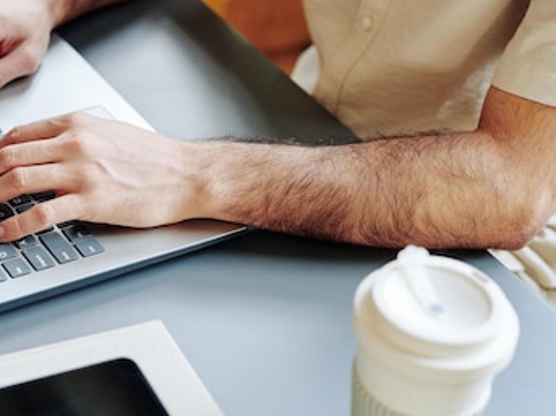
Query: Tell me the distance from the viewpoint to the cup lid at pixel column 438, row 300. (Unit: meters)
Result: Around 0.983 m.
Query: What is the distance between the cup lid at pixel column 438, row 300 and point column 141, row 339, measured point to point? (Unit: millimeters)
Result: They're about 197 mm apart.
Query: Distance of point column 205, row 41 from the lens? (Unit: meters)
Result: Point column 205, row 41 sits about 1.439 m away.
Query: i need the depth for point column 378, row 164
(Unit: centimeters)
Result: Maybe 127.1 cm.
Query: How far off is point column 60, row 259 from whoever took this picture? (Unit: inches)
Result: Around 46.6 in.
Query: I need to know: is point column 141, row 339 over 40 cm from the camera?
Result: Yes.
